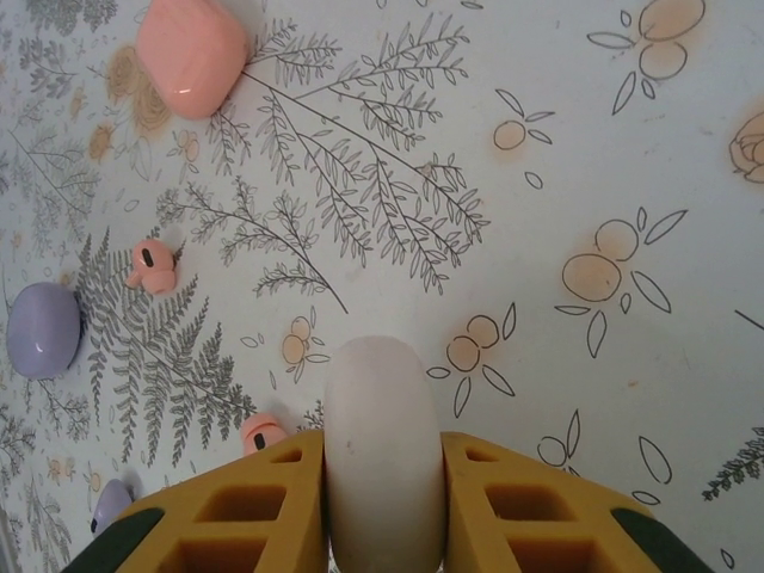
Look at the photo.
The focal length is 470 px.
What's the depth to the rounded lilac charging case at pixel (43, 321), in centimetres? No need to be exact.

23 cm

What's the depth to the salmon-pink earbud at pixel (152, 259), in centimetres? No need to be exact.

19 cm

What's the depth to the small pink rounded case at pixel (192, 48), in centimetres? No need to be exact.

18 cm

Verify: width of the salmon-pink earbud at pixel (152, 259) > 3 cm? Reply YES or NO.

NO

